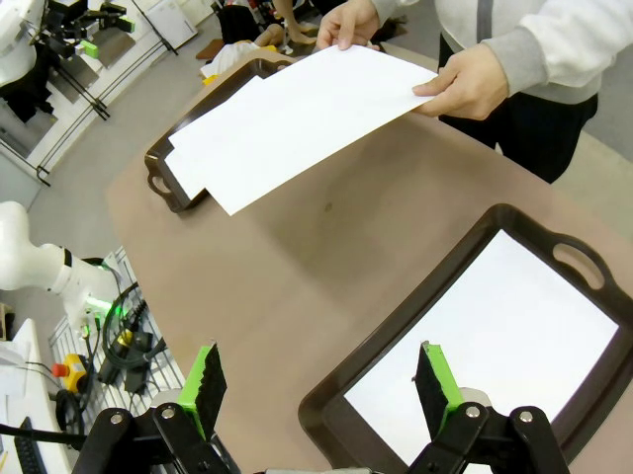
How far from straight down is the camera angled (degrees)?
35
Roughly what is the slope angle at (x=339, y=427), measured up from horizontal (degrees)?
4
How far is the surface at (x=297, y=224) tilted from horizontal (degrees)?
0
